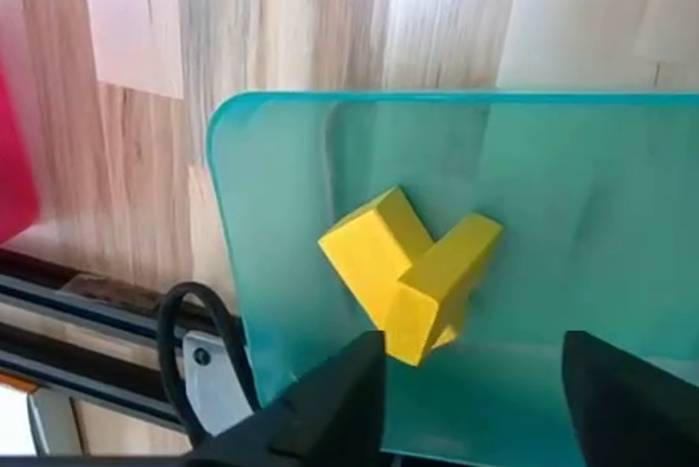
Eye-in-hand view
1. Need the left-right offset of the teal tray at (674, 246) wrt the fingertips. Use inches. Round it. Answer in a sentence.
The lateral shift required before the jaws line up with the teal tray at (674, 246) is 4 in right.
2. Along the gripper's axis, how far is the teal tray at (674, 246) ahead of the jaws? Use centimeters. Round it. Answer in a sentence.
The forward offset of the teal tray at (674, 246) from the gripper's fingertips along the gripper's axis is 10 cm.
